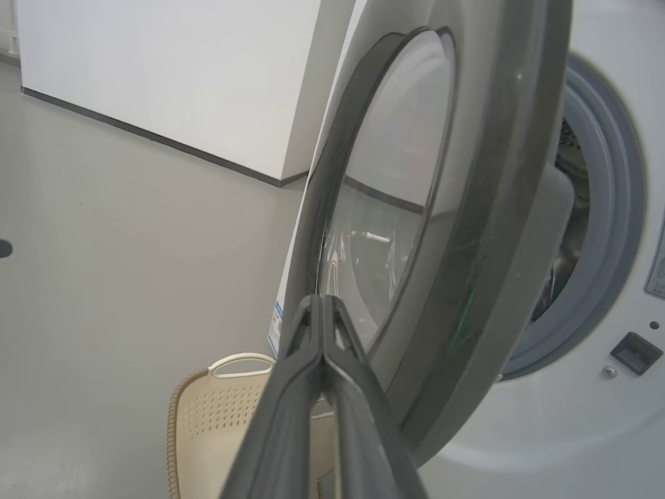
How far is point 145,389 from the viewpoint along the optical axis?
1.774 feet

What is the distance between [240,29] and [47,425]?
1483mm

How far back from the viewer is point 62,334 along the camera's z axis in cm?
56.9

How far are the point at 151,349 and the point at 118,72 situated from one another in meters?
1.52

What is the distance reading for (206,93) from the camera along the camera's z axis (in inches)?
58.42

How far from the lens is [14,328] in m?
0.54

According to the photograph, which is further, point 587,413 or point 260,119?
point 260,119

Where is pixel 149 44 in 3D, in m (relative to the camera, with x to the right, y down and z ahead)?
(-0.824, -0.924, 1.451)

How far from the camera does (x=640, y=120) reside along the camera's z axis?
0.20 m

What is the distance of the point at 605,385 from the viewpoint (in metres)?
0.22

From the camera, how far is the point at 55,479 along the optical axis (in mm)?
394

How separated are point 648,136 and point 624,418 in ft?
0.55

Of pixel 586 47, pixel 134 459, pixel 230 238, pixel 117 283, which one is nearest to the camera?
pixel 586 47

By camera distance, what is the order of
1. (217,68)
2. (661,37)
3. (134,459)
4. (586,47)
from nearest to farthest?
(661,37), (586,47), (134,459), (217,68)

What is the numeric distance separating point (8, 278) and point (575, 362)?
900mm

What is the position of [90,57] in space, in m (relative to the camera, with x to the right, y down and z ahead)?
(-1.158, -0.924, 1.514)

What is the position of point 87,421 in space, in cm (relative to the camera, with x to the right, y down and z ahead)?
(-35.9, 25.3, 46.6)

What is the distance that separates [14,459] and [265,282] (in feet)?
1.94

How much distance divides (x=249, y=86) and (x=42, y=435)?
4.600 feet

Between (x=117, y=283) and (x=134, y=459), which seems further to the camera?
(x=117, y=283)

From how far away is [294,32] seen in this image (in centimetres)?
133.6

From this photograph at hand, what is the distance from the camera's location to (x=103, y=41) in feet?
4.83

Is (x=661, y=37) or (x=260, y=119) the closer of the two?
(x=661, y=37)
